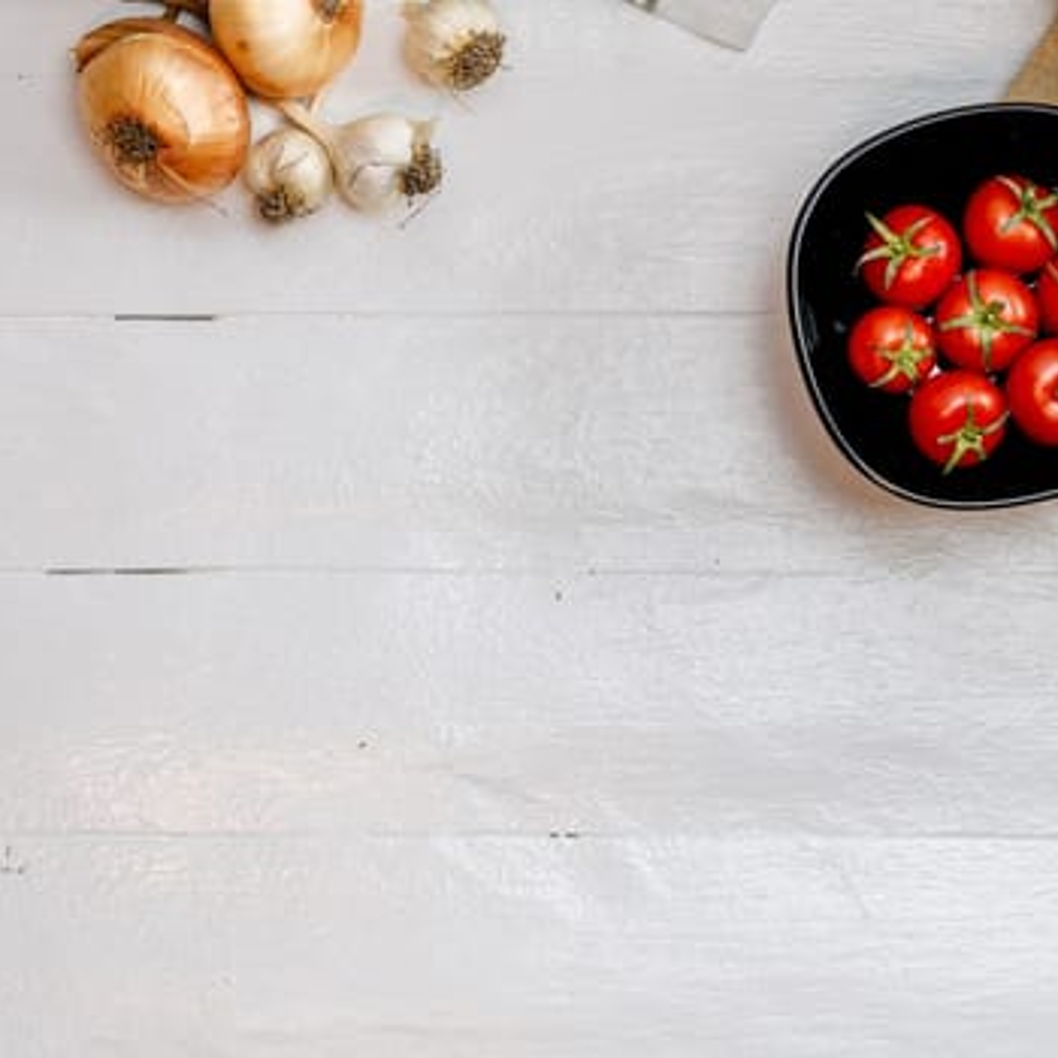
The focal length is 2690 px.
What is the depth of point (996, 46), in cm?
104.6
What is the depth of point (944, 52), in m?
1.046
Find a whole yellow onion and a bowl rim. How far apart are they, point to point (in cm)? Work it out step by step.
Whole yellow onion: pixel (161, 110), depth ≈ 98.0 cm
Bowl rim: pixel (814, 340), depth ≈ 101.1 cm
Difference across the image ≈ 25.3 cm
Depth difference = 101.1 − 98.0 = 3.1 cm
Total distance = √(difference across the image² + depth difference²) = √(25.3² + 3.1²) = 25.5 cm
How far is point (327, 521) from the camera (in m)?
1.041
